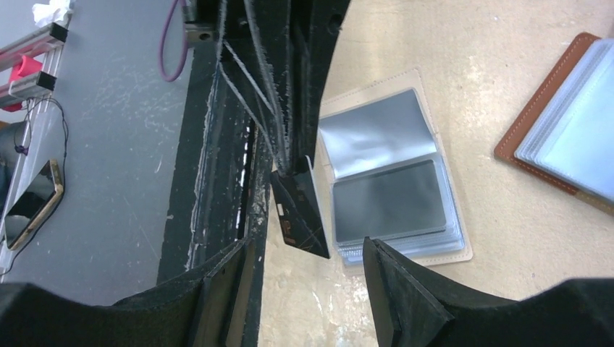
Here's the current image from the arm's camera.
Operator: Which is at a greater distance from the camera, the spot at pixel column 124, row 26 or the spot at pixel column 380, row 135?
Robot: The spot at pixel column 124, row 26.
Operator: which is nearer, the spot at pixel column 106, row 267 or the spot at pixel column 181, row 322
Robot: The spot at pixel column 181, row 322.
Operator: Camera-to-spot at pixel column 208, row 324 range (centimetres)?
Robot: 8.4 cm.
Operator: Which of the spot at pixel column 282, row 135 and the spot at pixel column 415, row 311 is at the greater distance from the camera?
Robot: The spot at pixel column 282, row 135.
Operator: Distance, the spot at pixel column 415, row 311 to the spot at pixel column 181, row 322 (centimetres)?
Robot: 5.4 cm.
